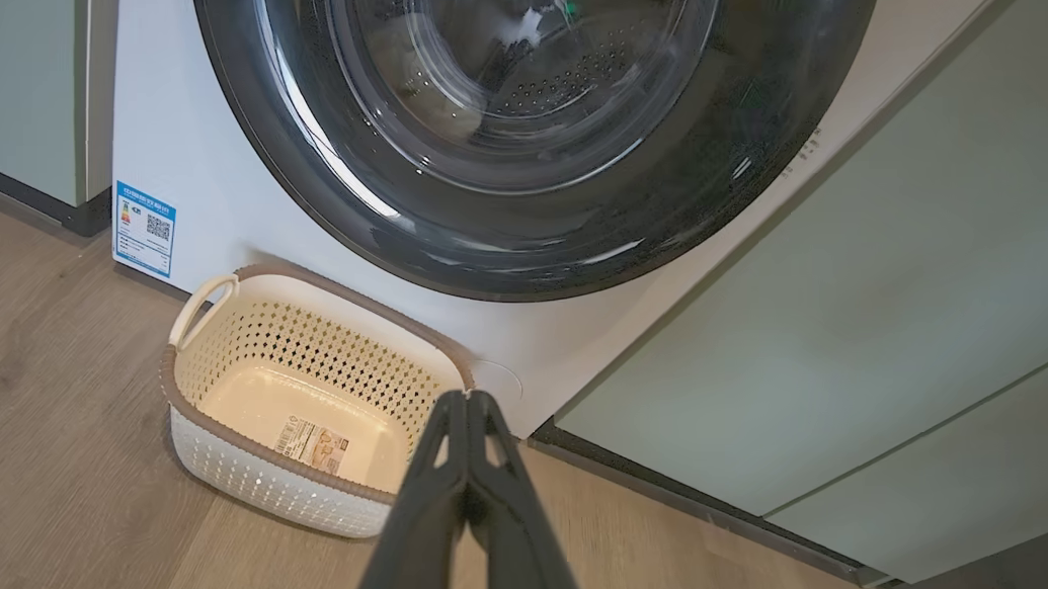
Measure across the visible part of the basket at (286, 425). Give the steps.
True size: about 25.1 cm
Edges: (248, 503), (354, 292)
Apparent size = sqrt((354 - 248)^2 + (503 - 292)^2) = 236 px
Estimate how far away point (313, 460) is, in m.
0.58
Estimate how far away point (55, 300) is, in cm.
57.8
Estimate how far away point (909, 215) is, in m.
0.43
